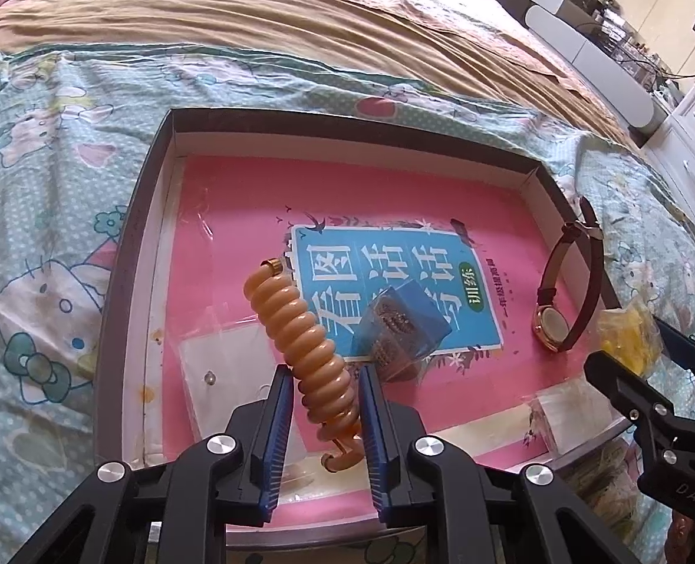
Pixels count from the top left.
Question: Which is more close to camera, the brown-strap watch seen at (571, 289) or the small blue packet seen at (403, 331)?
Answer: When the brown-strap watch seen at (571, 289) and the small blue packet seen at (403, 331) are compared by distance to the camera, the closer is the small blue packet.

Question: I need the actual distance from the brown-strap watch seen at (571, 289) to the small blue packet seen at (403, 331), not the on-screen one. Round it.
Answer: The distance from the brown-strap watch seen at (571, 289) to the small blue packet seen at (403, 331) is 0.19 m.

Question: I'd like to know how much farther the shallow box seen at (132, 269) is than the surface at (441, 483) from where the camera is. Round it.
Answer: The depth offset of the shallow box seen at (132, 269) relative to the surface at (441, 483) is 0.08 m.

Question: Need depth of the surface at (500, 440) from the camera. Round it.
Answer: The surface at (500, 440) has a depth from the camera of 0.17 m.

